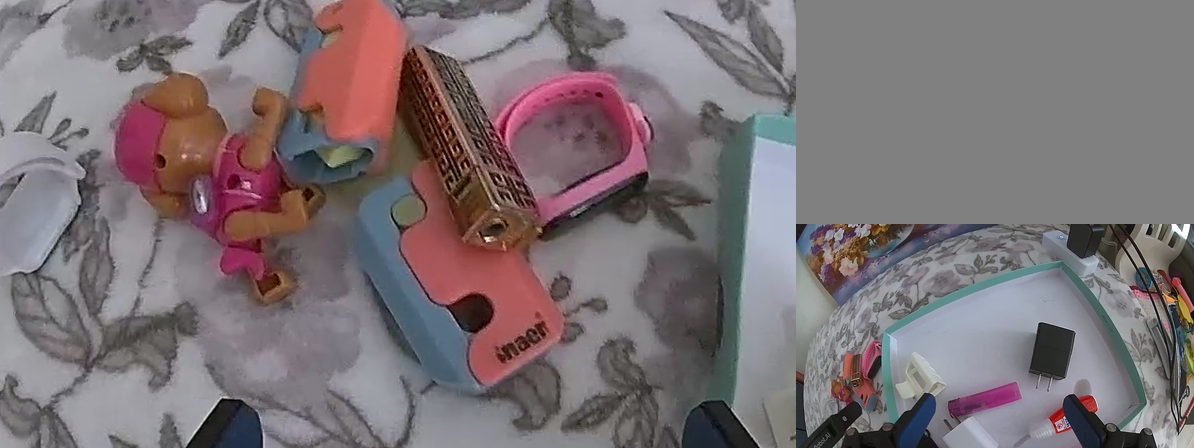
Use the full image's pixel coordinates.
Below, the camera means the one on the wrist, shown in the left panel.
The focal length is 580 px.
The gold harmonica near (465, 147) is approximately 0.022 m in width.
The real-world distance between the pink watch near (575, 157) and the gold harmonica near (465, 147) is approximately 0.056 m.
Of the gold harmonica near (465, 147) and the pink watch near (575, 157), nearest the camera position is the gold harmonica.
